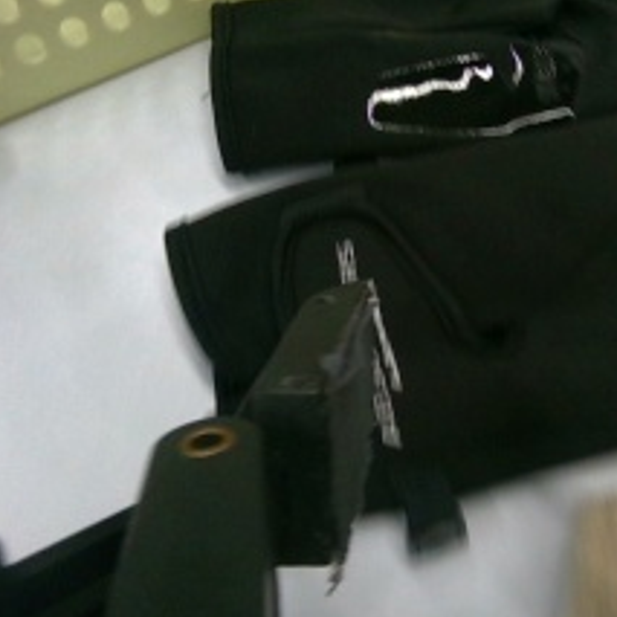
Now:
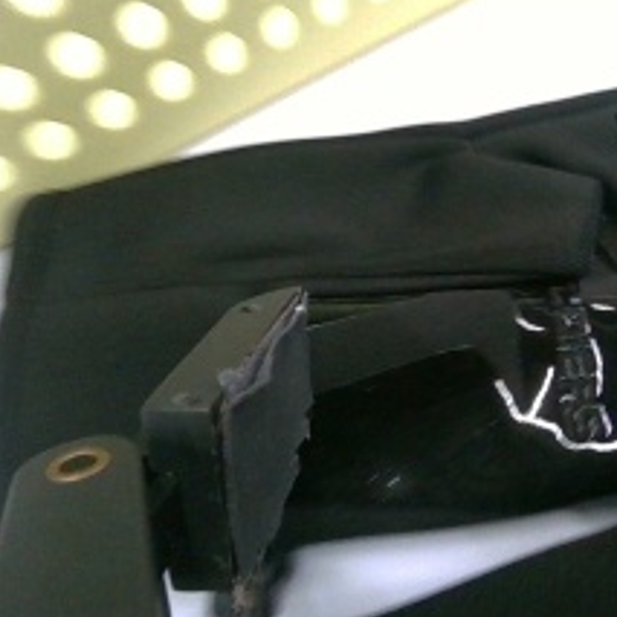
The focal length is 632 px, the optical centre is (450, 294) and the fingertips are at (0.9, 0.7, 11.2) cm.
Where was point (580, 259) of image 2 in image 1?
[549, 17]
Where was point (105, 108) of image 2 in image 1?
out of view
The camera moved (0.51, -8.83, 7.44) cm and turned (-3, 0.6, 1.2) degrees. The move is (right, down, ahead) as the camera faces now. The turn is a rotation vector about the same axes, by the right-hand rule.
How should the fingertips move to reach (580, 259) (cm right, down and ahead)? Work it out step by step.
In image 1: (549, 17)
Lens distortion: small
Without the rotation = (549, 17) rotated by (3, -0.6, -1.2) degrees = (538, -25)
Parallax in y = -25 − 259 = -284 px
Pixels from centre = -25 − 294 = -319 px
Depth = (focal length × move down − pixels from centre × move ahead) ÷ parallax = (632 × (-8.83) − (-319) × 7.44) ÷ (-284) = (-5580.56 − (-2373.36)) ÷ (-284) = -3207.2 ÷ (-284) = 11.3 cm
Right of the camera = (x − centre x) × depth ÷ focal length = (580 − 450) × 11.3 ÷ 632 = 2.3 cm
Down from the camera = (y − centre y) × depth ÷ focal length = (259 − 294) × 11.3 ÷ 632 = -0.6 cm
From the fingertips = (right, down, depth) − fingertips = (2.3, -0.6, 11.3) − (0.9, 0.7, 11.2) = (1.4, -1.3, 0.1) cm
If I closed now, would that point be between the fingertips? maybe
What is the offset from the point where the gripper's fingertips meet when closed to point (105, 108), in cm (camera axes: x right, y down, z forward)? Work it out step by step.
In image 1: out of view, so can't triangulate
Depth by eye ≈ 15.0 cm
Right of the camera = (x − centre x) × depth ÷ focal length = (105 − 450) × 15.0 ÷ 632 = -8.2 cm
Down from the camera = (y − centre y) × depth ÷ focal length = (108 − 294) × 15.0 ÷ 632 = -4.4 cm
From the fingertips = (right, down, depth) − fingertips = (-8.2, -4.4, 15.0) − (0.9, 0.7, 11.2) = (-9.1, -5.1, 3.8) cm
If I closed now, would that point be between the fingertips? no
